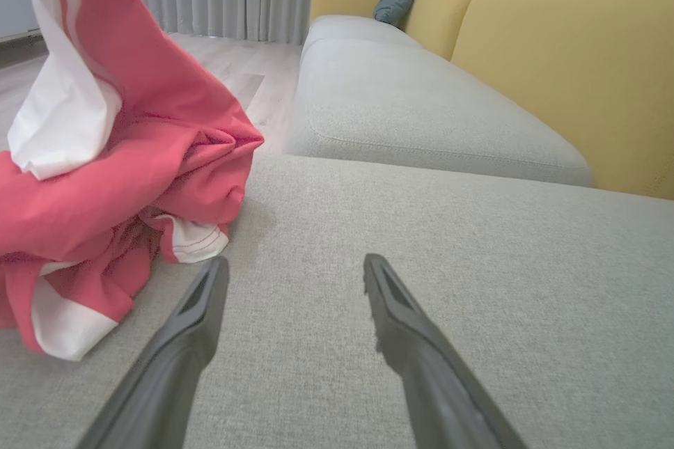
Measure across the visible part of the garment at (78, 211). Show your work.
Physical size ≈ 18.5 cm
Edges: (18, 328), (168, 38)
Size in the image = √((168 − 18)² + (328 − 38)²) = 326 px
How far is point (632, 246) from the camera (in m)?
0.298
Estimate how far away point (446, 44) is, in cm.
148.6
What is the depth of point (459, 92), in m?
0.776
